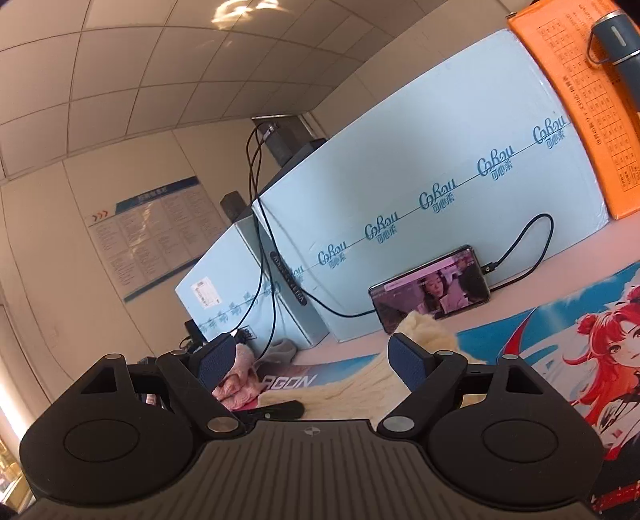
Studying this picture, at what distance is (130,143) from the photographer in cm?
229.6

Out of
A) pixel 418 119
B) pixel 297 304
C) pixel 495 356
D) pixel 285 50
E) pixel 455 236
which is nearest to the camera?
pixel 495 356

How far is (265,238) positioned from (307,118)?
4.27 metres

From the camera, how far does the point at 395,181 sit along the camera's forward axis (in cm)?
36.1

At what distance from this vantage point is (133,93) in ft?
5.84

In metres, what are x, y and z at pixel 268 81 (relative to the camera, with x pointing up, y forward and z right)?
(2.062, 2.847, -0.460)

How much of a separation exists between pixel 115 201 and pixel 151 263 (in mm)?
642

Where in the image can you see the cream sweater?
(360,384)

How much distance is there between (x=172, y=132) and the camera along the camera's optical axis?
264.4 cm

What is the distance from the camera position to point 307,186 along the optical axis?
0.42 m

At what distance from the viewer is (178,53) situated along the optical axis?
1693 millimetres

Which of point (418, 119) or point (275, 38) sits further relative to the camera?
point (275, 38)

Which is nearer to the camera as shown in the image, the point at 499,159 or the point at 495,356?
the point at 495,356

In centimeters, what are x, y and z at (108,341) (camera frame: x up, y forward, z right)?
(-52.7, 173.5, -143.5)

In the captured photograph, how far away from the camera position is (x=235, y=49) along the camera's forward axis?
2022 millimetres

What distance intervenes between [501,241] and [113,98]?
256.2 cm

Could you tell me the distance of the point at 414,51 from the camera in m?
2.97

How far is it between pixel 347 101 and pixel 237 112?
64.21 inches
